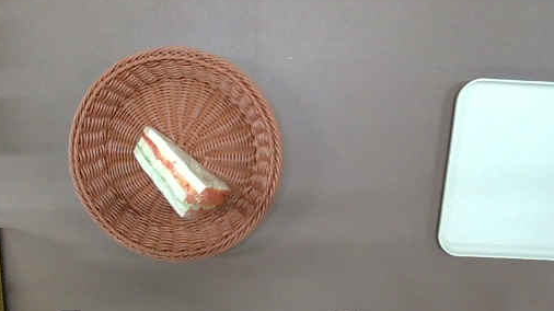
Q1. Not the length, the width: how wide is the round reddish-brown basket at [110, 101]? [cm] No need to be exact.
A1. 29 centimetres

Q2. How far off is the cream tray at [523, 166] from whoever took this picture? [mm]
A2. 622 millimetres

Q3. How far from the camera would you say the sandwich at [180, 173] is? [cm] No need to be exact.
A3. 54 centimetres

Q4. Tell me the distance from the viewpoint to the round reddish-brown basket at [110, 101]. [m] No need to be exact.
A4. 0.60 metres

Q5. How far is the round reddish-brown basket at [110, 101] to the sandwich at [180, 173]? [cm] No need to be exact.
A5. 16 centimetres

